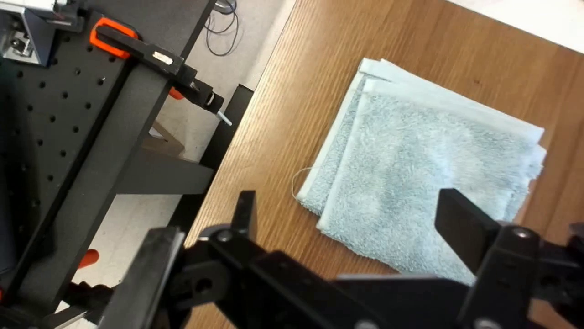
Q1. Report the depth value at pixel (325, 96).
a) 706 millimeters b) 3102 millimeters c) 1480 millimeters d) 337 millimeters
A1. d

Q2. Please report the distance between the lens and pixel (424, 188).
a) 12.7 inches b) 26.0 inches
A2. a

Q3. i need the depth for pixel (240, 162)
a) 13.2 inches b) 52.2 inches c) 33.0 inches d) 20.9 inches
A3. a

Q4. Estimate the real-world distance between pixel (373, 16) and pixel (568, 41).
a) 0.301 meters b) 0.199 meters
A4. b

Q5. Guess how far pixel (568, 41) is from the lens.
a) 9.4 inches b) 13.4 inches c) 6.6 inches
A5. b

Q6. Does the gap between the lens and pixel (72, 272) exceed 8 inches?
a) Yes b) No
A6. a

